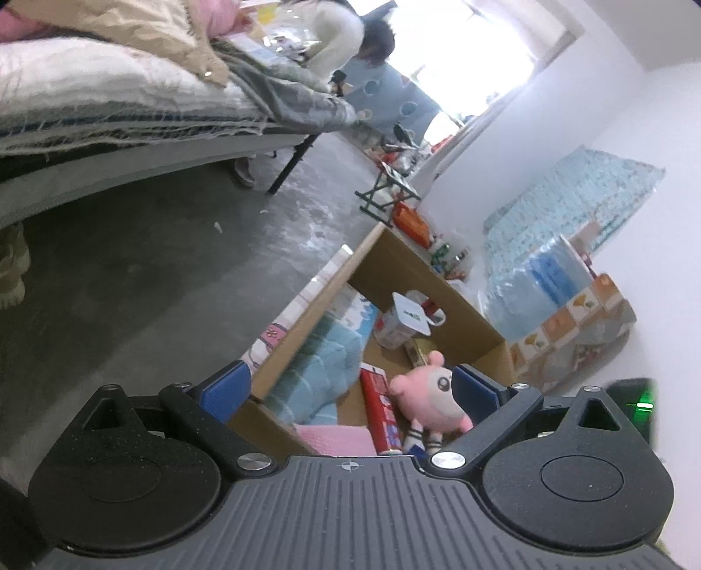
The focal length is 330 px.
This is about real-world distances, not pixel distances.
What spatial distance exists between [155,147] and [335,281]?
1.642 feet

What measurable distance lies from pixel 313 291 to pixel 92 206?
749mm

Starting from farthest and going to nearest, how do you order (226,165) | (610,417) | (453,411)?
(226,165)
(453,411)
(610,417)

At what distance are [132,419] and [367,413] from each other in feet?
1.024

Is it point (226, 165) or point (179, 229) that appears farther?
point (226, 165)

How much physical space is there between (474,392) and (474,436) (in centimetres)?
4.8

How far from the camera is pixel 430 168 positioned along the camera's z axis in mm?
2448

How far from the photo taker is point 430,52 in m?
2.914

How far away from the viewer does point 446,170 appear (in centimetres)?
239.8

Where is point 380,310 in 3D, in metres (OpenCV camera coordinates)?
(0.042, 0.032, 0.496)

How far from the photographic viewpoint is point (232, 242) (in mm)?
1034

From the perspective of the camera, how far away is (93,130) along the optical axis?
26.5 cm

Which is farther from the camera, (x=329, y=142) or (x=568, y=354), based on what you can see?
(x=329, y=142)

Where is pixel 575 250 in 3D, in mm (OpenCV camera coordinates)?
(798, -139, 979)

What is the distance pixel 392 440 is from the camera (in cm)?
31.4

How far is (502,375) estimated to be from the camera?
425 millimetres

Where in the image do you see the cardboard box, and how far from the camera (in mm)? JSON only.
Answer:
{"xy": [420, 272], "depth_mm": 483}

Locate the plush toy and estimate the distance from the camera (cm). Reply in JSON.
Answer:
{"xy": [431, 404], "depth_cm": 35.1}

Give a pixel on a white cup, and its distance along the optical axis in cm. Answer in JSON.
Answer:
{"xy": [411, 318], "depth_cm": 44.3}

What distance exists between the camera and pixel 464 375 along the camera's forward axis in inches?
4.68
